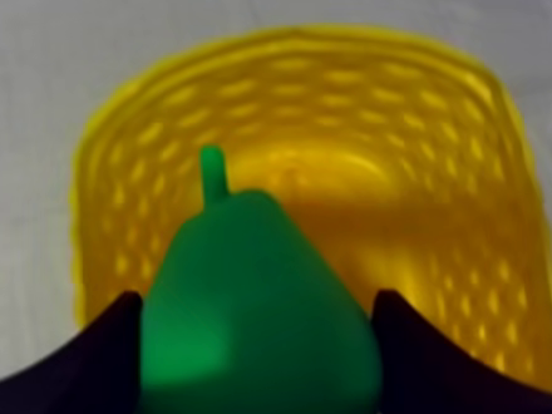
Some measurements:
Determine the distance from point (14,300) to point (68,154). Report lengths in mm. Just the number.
97

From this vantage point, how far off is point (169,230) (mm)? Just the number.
251

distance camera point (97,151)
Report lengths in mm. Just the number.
185

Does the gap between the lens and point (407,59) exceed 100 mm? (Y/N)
Y

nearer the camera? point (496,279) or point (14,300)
point (496,279)

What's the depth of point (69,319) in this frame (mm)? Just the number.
260

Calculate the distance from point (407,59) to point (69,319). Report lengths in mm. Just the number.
228

